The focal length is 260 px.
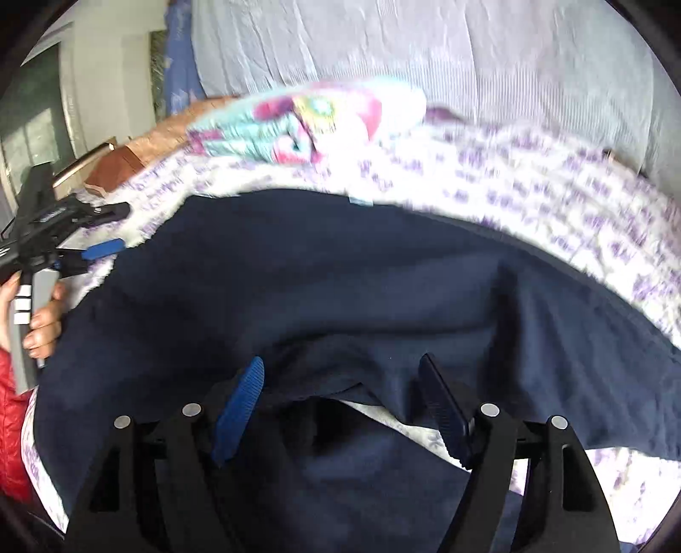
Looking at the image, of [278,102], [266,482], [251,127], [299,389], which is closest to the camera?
[266,482]

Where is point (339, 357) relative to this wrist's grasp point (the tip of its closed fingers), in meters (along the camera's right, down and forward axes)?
(-0.003, 0.001, 0.012)

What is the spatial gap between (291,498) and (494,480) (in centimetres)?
9.3

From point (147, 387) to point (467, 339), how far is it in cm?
20.6

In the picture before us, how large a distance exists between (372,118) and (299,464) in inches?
17.82

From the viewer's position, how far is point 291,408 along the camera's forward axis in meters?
0.127

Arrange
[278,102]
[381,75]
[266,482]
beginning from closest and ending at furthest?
[266,482] < [278,102] < [381,75]

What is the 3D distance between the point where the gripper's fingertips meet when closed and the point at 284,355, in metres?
0.038

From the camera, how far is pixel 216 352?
0.142 meters

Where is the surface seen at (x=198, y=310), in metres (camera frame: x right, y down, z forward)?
(-0.098, 0.014, 0.159)

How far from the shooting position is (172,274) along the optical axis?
0.180 metres

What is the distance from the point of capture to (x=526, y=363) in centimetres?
13.2

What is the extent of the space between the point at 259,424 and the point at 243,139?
1.513 ft

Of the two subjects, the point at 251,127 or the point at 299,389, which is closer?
the point at 299,389

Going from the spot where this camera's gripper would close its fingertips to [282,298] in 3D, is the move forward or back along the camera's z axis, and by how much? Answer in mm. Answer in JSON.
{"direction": "forward", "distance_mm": 37}

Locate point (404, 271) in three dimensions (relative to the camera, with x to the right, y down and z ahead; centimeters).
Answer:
(4.4, -1.3, 18.5)

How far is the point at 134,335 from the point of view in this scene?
0.139m

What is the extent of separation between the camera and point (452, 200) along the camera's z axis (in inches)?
11.85

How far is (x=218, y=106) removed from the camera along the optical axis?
0.597 metres

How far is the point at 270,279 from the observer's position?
17.8cm

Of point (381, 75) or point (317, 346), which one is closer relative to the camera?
point (317, 346)

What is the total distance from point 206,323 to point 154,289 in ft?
0.218

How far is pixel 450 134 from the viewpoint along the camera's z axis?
482 millimetres

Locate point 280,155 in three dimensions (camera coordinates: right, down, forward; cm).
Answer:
(-9.4, -20.1, 34.9)

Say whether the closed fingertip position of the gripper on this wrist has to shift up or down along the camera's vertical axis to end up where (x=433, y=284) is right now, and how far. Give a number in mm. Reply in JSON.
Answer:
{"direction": "up", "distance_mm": 40}

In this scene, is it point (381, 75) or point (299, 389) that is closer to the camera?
point (299, 389)

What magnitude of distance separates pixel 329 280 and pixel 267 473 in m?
0.126
